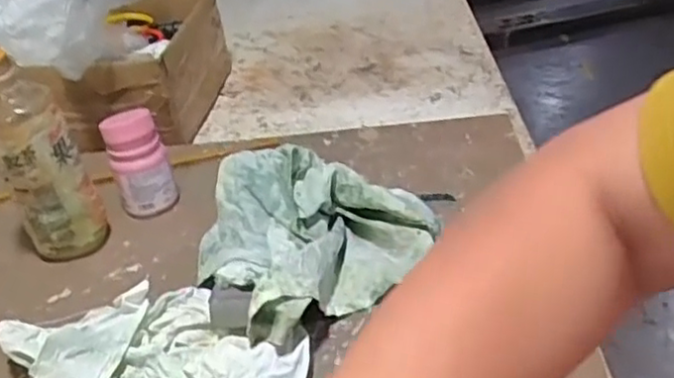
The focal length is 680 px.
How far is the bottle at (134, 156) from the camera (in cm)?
68.5
